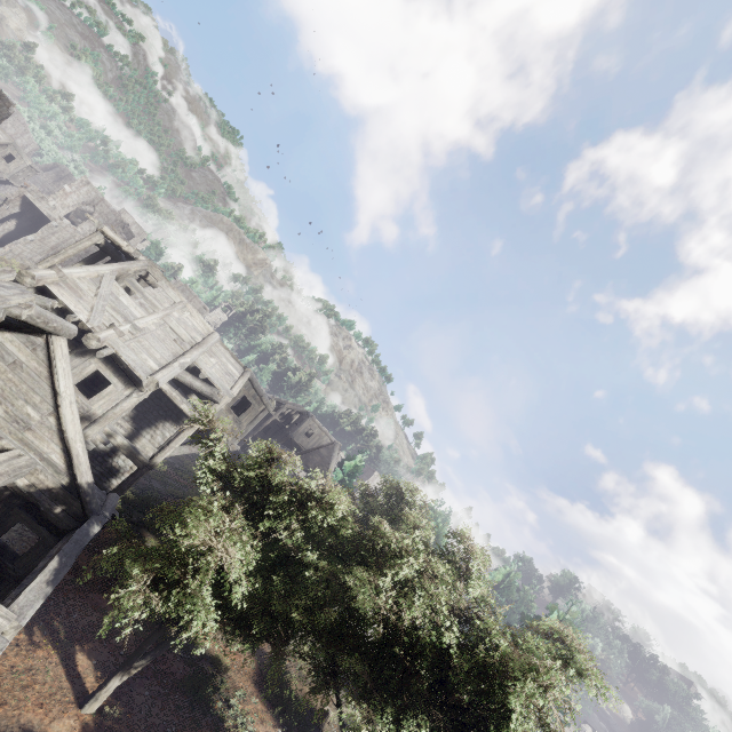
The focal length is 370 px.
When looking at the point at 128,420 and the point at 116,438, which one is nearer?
the point at 116,438

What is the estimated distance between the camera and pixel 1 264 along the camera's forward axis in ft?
111

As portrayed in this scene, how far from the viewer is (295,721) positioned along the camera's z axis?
12.8m

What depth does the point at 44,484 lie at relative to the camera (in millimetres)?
9398

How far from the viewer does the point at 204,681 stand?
454 inches

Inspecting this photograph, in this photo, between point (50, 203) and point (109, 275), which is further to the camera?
point (50, 203)

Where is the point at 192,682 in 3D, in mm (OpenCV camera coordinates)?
(-5522, 10078, 11664)

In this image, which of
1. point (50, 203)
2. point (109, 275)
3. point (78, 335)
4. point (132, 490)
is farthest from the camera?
point (50, 203)

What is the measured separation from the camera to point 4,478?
801cm

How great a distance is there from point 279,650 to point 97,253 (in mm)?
19775

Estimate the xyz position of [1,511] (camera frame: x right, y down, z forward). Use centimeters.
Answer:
(-925, 370, 929)

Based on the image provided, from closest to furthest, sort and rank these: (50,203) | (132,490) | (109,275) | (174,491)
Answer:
(109,275), (132,490), (174,491), (50,203)

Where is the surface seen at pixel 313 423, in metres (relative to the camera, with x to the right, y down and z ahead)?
(-5.55, 6.15, 39.00)

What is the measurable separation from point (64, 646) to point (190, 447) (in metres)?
9.25

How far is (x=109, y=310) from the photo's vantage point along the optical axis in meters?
13.4

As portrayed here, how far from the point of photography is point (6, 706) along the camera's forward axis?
788 centimetres

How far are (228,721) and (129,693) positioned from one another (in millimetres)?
2944

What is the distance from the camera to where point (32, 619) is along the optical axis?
10.1m

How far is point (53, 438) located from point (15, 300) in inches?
179

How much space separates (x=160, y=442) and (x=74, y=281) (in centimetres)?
833

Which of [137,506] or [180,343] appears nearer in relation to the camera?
[180,343]

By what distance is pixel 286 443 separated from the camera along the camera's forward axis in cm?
3997

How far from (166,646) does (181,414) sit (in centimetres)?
1067
